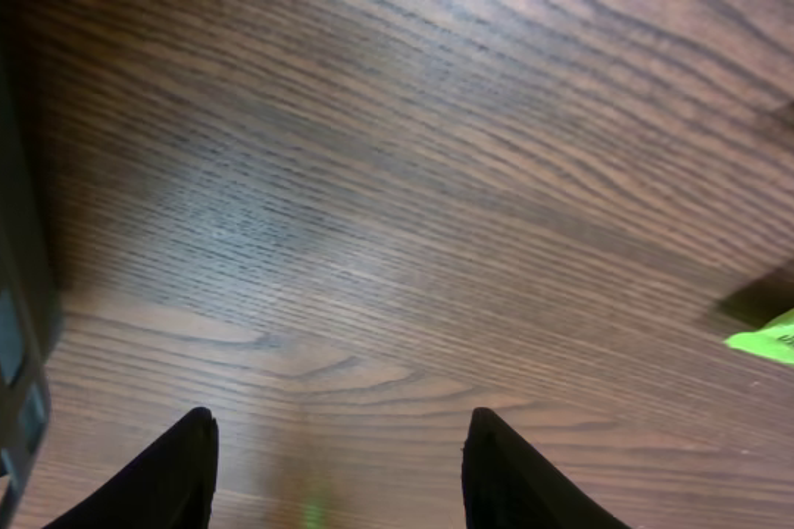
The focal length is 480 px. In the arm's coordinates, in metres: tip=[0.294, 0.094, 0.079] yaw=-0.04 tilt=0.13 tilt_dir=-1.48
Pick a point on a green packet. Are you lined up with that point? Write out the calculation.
Green packet: pixel (774, 343)
Spot straight below the gripper: (326, 219)
Error right in the picture ≈ 0.173 m
Error up in the picture ≈ -0.043 m
Picture right, in the arm's axes = (cos(yaw), sin(yaw)) = (cos(-0.04), sin(-0.04)) = (0.999, -0.040)
Picture up, in the arm's axes = (-sin(yaw), cos(yaw)) = (0.040, 0.999)
Move = error right × picture right + error up × picture up = 0.173 × (0.999, -0.040) + (-0.043) × (0.040, 0.999) = (0.171, -0.050) m
Goal = tip + move = (0.294, 0.094) + (0.171, -0.050) = (0.465, 0.044) m
Length of the move = √(0.171² + (-0.050)²) = 0.178 m
Lined up (within 0.02 m)? 0.178 ≥ 0.02, so no
